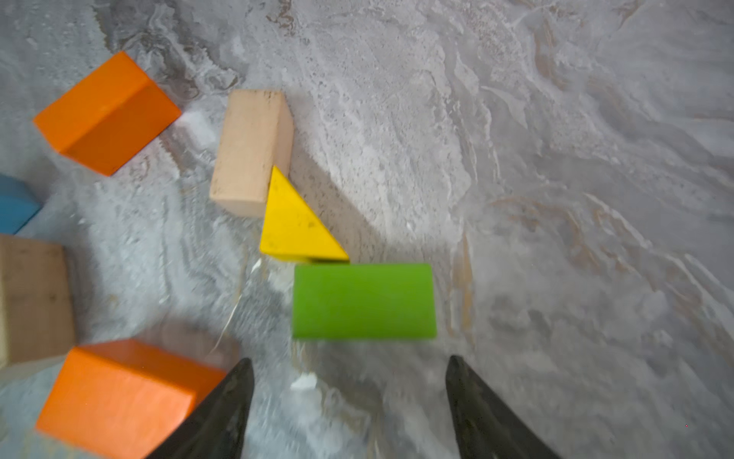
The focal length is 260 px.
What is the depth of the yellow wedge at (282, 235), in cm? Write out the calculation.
Actual span ≈ 2.9 cm
Endpoints: (262, 252), (313, 211)
Span in pixels = √((313 - 262)² + (252 - 211)²) = 65 px
Distance = focal length × actual span / span in pixels = 260 × 2.9 / 65 = 11.6 cm
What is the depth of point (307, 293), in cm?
11.0
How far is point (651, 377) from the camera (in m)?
0.124
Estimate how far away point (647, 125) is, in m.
0.158
